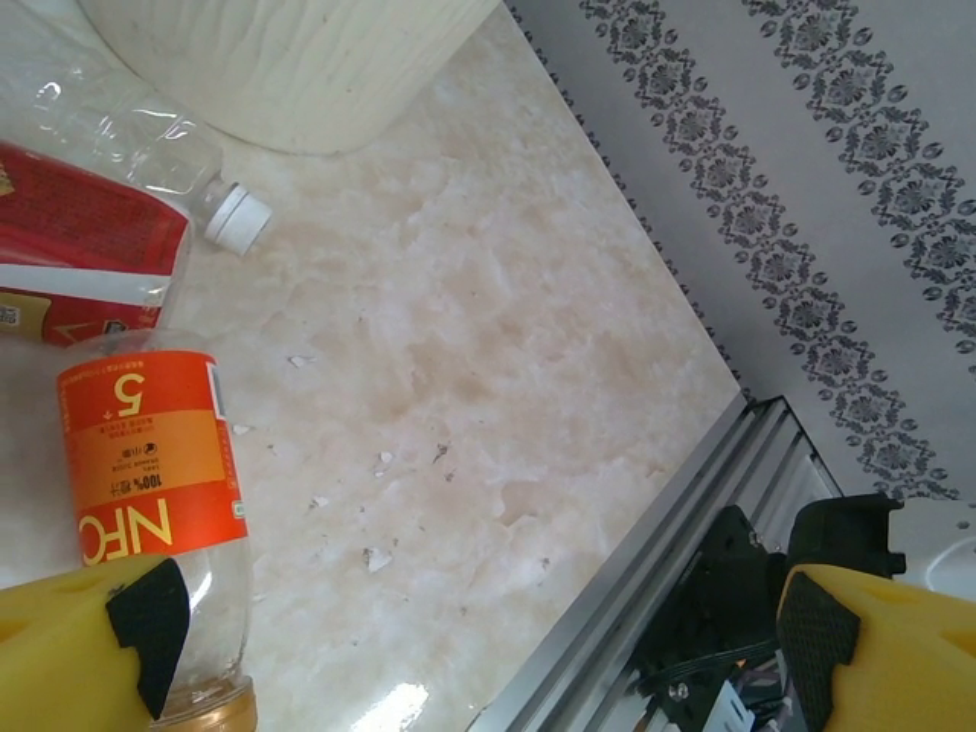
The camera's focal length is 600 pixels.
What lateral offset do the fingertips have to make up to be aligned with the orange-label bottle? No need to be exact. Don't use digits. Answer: Left one hundred twenty millimetres.
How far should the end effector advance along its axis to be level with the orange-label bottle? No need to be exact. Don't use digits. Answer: One hundred twelve millimetres.
